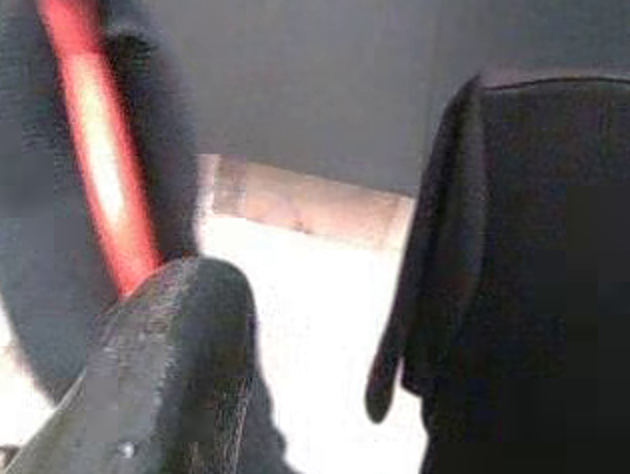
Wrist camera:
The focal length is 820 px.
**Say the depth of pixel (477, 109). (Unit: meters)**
0.269

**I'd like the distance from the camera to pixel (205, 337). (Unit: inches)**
3.1

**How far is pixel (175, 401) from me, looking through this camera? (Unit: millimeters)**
69

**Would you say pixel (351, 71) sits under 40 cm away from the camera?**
no

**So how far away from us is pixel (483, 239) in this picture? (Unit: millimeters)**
286

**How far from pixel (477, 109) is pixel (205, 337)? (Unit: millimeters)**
208

